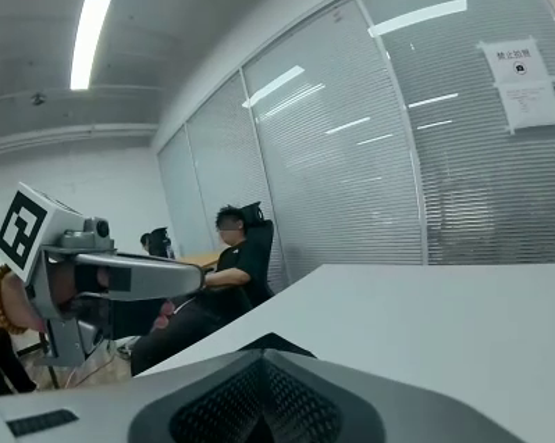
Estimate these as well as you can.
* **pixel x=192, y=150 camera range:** 2.40 m.
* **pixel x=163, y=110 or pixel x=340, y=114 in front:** Pixel x=340, y=114.
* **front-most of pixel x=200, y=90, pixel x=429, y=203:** Pixel x=429, y=203.
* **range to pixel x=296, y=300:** 0.63 m.
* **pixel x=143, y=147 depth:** 3.09 m.
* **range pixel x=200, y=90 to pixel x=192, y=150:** 0.68 m.
